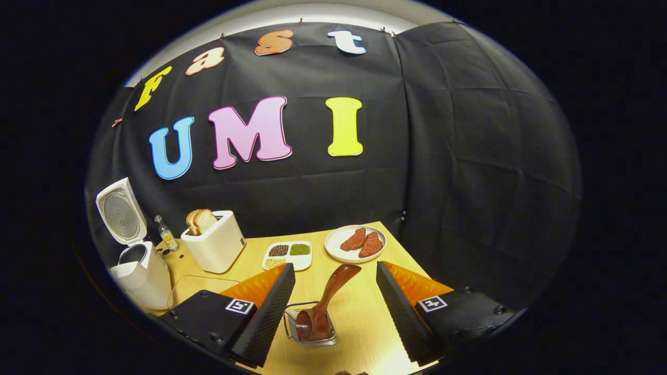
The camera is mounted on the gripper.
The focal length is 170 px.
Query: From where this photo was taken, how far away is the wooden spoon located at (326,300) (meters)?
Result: 0.196 m.
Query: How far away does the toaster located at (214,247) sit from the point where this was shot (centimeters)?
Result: 37.1 cm.
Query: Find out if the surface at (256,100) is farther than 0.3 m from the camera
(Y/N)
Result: Y.
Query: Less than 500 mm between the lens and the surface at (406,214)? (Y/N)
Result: N.
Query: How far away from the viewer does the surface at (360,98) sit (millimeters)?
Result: 654 mm.
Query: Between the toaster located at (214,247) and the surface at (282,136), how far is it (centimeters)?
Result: 52.5 cm.
